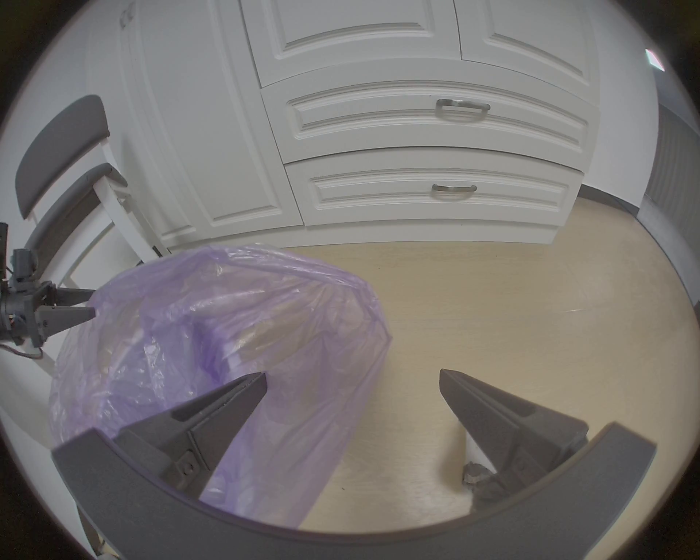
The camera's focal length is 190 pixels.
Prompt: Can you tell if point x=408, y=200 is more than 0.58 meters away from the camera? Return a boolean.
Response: False

